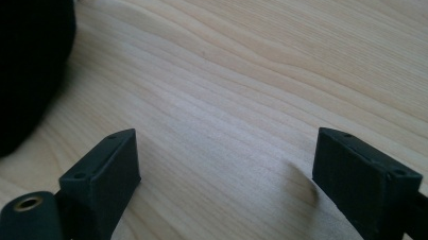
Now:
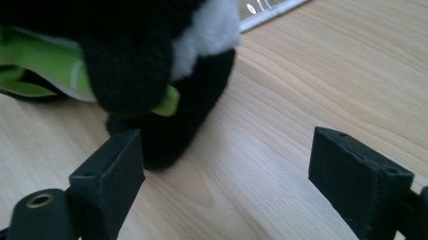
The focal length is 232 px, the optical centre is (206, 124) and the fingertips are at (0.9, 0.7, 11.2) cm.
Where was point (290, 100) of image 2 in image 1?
[186, 47]
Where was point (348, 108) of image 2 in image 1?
[256, 49]
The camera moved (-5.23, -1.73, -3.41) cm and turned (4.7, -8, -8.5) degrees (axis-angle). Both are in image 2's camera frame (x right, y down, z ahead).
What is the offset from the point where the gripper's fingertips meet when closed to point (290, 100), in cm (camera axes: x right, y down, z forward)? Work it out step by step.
Match in image 1: (186, 47)
Lens distortion: small
Without the rotation = (186, 47) rotated by (-4.7, 8, 8.5) degrees = (228, 68)
Parallax in x = 228 − 290 = -62 px
Pixels from centre = 228 − 206 = 22 px
Depth = (focal length × move right − pixels from centre × move ahead) / parallax = (232 × (-5.23) − 22 × (-3.41)) / (-62) = (-1213.36 − (-75.02)) / (-62) = -1138.34 / (-62) = 18.4 cm
Right of the camera = (x − centre x) × depth / focal length = (290 − 206) × 18.4 / 232 = 6.7 cm
Down from the camera = (y − centre y) × depth / focal length = (100 − 124) × 18.4 / 232 = -1.9 cm
From the fingertips = (right, down, depth) − fingertips = (6.7, -1.9, 18.4) − (0.9, 0.7, 11.2) = (5.8, -2.6, 7.2) cm
Between the fingers? no
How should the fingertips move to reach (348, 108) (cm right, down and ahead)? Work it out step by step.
Match in image 1: (256, 49)
Lens distortion: small
Without the rotation = (256, 49) rotated by (-4.7, 8, 8.5) degrees = (299, 77)
Parallax in x = 299 − 348 = -49 px
Pixels from centre = 299 − 206 = 93 px
Depth = (focal length × move right − pixels from centre × move ahead) / parallax = (232 × (-5.23) − 93 × (-3.41)) / (-49) = (-1213.36 − (-317.13)) / (-49) = -896.23 / (-49) = 18.3 cm
Right of the camera ≈ 11.4 cm
Down from the camera ≈ -1.2 cm
From the fingertips = (right, down, depth) − fingertips = (11.4, -1.2, 18.3) − (0.9, 0.7, 11.2) = (10.5, -1.9, 7.1) cm
Between the fingers? no
